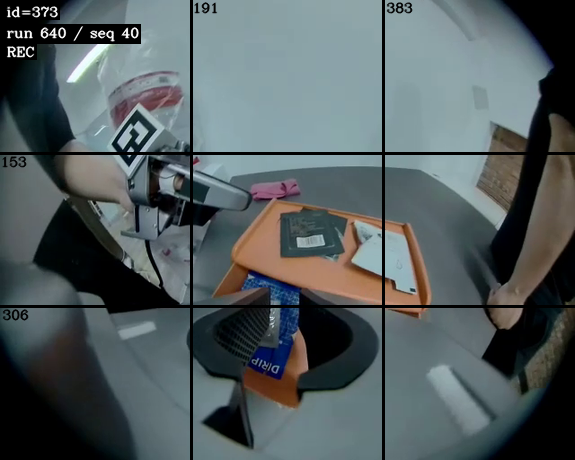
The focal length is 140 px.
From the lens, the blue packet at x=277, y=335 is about 133 mm away.
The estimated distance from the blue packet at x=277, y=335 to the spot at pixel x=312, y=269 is 89 mm.
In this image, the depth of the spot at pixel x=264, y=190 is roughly 406 mm.
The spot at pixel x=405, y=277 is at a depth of 121 mm.
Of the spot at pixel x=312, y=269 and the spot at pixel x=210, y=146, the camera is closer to the spot at pixel x=312, y=269.
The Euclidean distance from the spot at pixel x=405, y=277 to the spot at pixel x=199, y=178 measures 253 mm.
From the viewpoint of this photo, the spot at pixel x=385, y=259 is 128 mm away.
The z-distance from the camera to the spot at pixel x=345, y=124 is 491 mm.
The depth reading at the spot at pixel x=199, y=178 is 124 mm.
